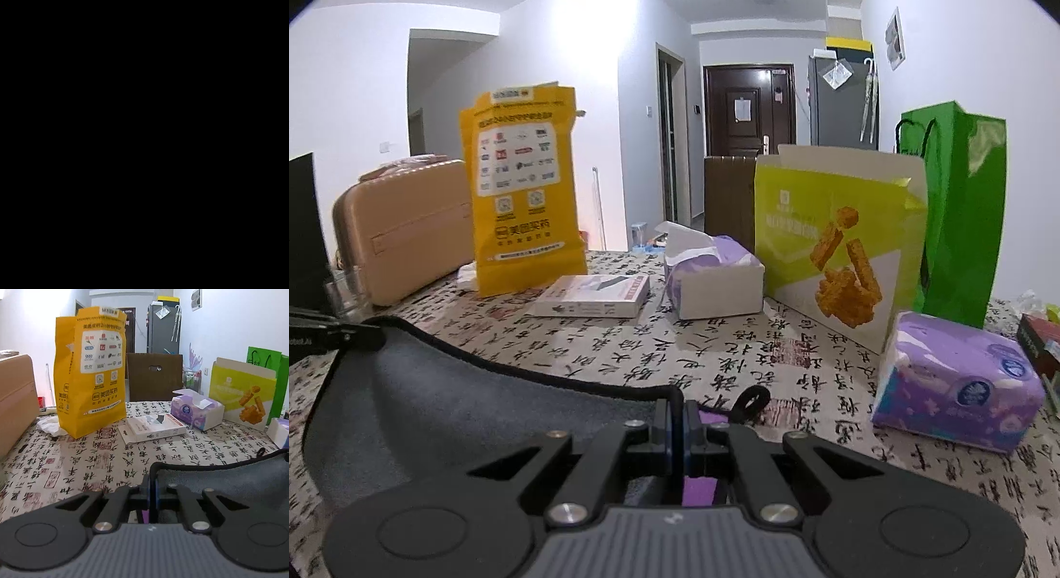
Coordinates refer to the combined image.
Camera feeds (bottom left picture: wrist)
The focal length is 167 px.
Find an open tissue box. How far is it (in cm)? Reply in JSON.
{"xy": [196, 411], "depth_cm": 43.1}
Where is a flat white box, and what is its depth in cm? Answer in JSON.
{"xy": [152, 428], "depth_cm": 40.0}
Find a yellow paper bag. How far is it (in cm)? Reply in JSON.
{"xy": [91, 371], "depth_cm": 32.0}
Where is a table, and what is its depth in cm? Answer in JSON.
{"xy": [83, 467], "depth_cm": 30.2}
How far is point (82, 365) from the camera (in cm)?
30.9
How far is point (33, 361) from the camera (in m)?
1.973
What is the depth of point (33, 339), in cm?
178.0
